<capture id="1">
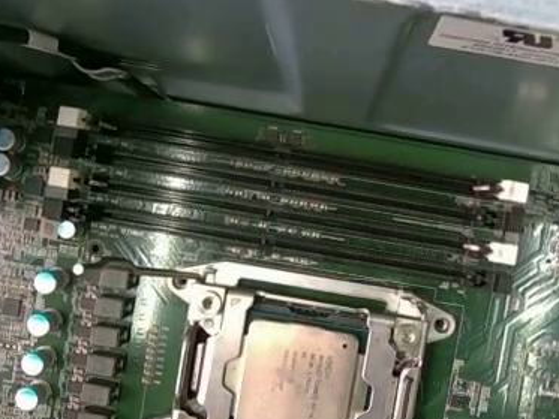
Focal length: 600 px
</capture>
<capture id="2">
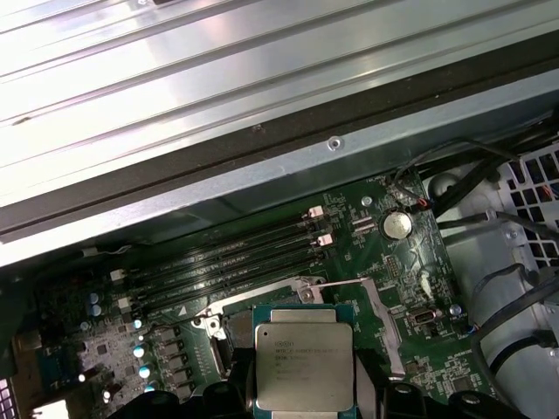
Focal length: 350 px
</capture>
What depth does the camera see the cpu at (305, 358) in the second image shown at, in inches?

5.8 inches

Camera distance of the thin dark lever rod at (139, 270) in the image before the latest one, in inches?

8.2 inches

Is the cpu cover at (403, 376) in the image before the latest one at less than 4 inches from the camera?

no

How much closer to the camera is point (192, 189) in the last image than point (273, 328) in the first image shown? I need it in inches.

3.6 inches

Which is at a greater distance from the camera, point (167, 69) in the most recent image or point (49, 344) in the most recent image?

point (167, 69) in the most recent image

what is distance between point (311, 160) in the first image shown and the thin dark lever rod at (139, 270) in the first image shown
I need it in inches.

2.8 inches

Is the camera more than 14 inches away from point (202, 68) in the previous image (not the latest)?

no

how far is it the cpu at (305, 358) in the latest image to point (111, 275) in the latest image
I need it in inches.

6.3 inches

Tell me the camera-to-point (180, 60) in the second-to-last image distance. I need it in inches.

6.9 inches

